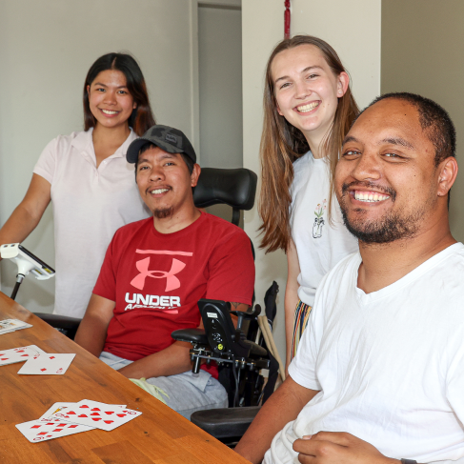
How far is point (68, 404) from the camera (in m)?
1.230
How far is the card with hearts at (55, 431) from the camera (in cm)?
113.0
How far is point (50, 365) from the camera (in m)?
1.500
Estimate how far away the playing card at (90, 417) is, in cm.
119.1
